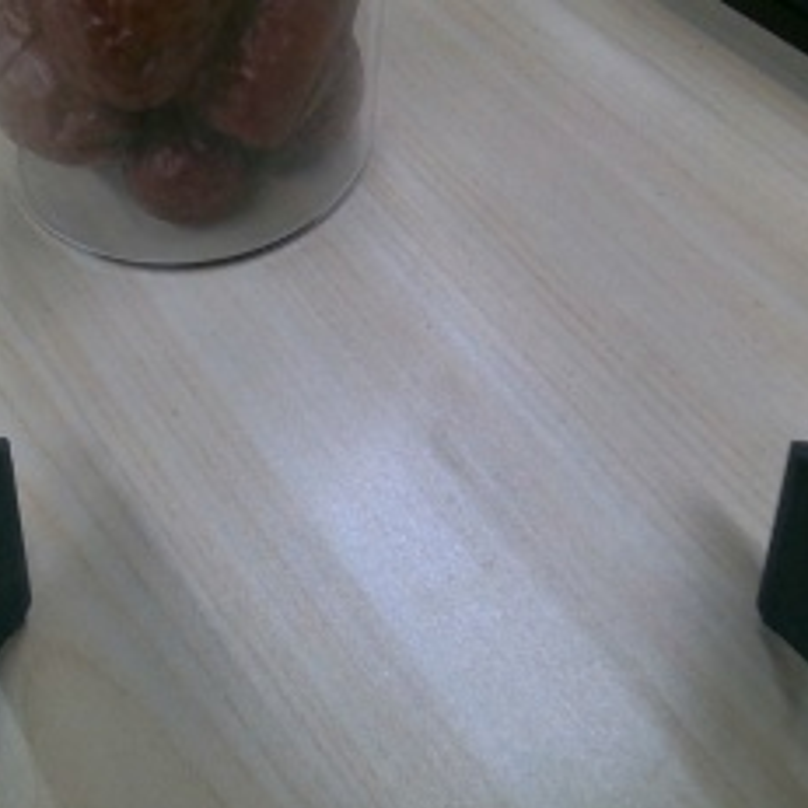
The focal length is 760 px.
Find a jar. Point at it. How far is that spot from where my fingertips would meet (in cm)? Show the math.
Where the fingertips would meet: at (384, 463), depth: about 11.2 cm
Jar: at (180, 110), depth: about 10.0 cm
Forward = object depth - fingertip depth = 10.0 - 11.2 = -1.2 cm
Right of the fingertips: about -2.8 cm
Down from the fingertips: about -4.7 cm
Total distance = sqrt(forward^2 + right^2 + down^2) = sqrt((-1.2)^2 + (-2.8)^2 + (-4.7)^2) = 5.6 cm
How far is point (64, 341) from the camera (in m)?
0.114
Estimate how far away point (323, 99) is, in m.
0.108
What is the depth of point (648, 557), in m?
0.099
